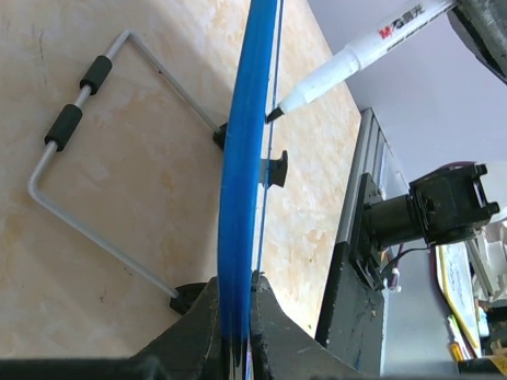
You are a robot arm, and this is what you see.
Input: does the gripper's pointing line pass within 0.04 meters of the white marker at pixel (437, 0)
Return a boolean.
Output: false
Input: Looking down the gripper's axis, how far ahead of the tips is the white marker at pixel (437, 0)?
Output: 66 millimeters
